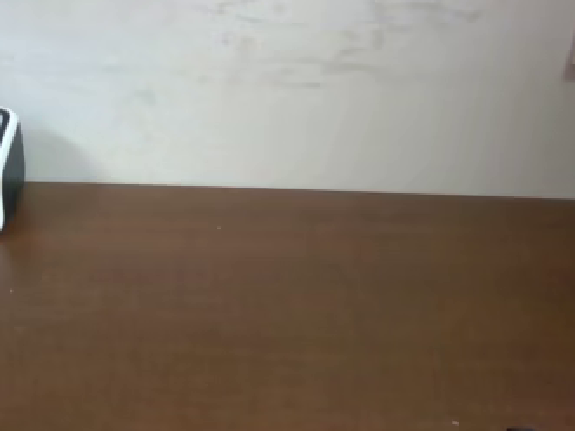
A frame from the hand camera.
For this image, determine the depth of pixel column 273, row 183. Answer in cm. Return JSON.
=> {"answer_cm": 63.4}
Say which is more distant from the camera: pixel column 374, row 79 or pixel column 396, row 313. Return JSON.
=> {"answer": "pixel column 374, row 79"}
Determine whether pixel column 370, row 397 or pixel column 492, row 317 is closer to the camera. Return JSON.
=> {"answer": "pixel column 370, row 397"}
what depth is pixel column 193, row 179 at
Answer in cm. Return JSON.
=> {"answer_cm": 62.4}
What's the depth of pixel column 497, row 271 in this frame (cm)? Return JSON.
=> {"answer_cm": 51.1}
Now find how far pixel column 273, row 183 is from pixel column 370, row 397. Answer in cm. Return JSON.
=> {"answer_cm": 32.4}
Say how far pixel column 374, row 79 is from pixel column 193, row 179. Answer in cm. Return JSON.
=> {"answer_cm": 21.5}
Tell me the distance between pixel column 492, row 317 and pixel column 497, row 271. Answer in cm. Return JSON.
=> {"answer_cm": 7.3}
